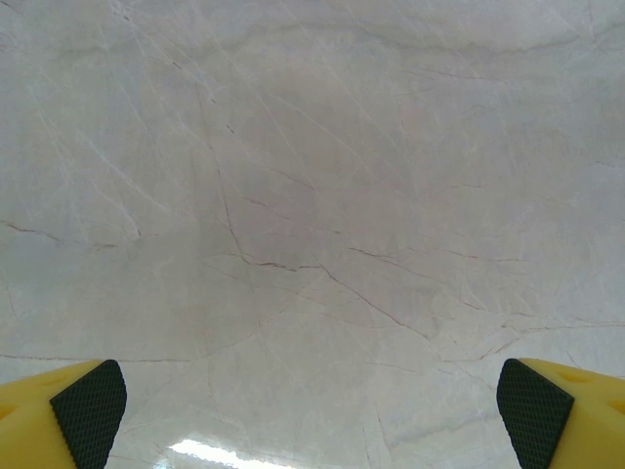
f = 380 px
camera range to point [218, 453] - 16 cm
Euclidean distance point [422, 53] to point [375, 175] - 7 cm
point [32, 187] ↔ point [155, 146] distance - 6 cm
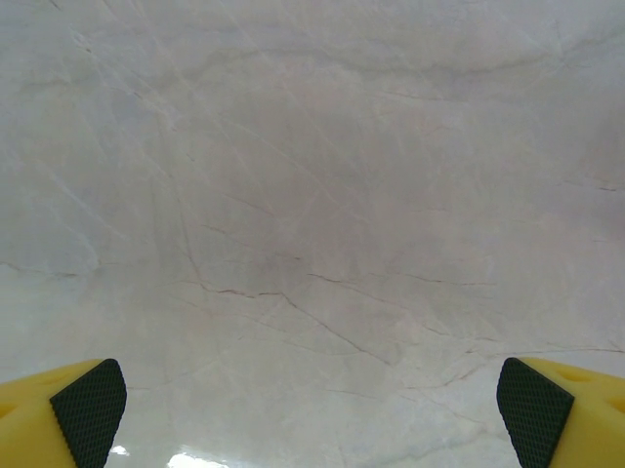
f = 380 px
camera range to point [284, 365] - 17 cm
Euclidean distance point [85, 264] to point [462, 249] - 17 cm
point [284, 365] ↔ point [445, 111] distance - 15 cm
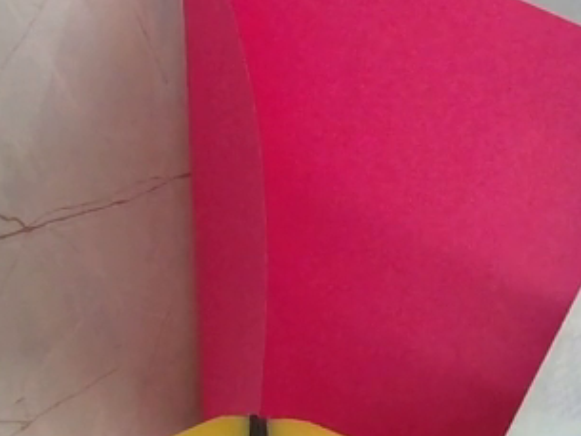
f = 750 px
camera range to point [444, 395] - 12 cm
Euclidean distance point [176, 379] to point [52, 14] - 6 cm
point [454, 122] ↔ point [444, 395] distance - 4 cm
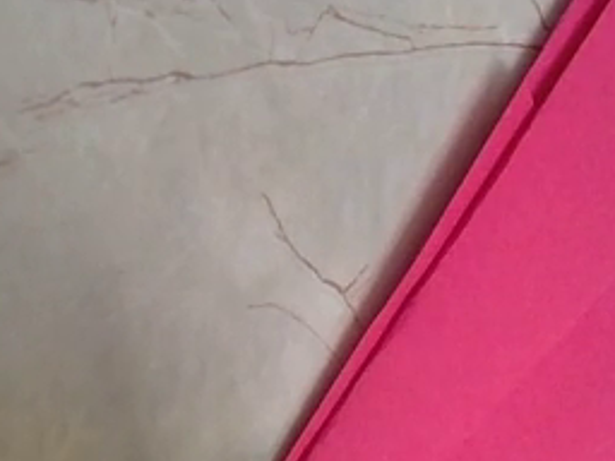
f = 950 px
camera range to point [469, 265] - 11 cm
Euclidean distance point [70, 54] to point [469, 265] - 6 cm
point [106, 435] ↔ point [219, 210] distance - 2 cm
